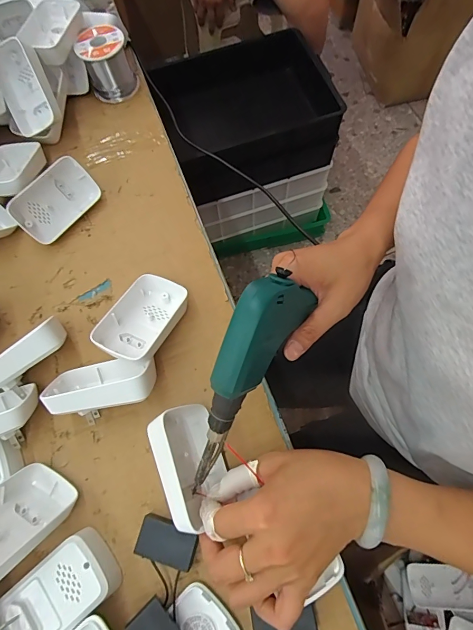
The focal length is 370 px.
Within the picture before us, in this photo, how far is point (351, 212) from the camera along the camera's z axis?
129.6 centimetres

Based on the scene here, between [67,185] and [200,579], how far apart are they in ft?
1.42

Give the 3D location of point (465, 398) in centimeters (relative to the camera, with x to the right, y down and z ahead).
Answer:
(15.2, 5.6, 24.3)

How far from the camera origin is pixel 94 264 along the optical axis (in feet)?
1.38

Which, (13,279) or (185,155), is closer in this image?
(13,279)

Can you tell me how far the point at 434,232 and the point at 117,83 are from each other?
0.45 metres

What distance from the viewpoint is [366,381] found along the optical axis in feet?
1.46

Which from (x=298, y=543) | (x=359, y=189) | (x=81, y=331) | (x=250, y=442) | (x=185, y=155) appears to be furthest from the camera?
(x=359, y=189)

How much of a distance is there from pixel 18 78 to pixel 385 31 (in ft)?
4.41

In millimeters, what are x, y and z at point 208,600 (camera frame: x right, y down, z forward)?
(-22, 225, 289)

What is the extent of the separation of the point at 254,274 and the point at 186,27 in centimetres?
98.5

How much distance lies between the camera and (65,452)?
34.9 centimetres

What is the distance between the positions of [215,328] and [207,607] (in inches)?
9.26

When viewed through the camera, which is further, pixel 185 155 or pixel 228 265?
pixel 228 265

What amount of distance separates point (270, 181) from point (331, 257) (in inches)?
30.13

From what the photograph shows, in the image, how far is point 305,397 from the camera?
57.0 centimetres

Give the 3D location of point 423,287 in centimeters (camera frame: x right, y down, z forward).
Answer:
(13.6, -2.0, 26.5)

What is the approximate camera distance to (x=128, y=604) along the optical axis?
301 mm

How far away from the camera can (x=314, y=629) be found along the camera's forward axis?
0.27m

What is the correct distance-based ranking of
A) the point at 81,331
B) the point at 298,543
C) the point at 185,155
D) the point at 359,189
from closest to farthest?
the point at 298,543 < the point at 81,331 < the point at 185,155 < the point at 359,189

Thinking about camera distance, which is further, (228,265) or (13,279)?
(228,265)

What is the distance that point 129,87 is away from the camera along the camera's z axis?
1.650ft

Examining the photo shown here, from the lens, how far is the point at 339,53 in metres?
1.58
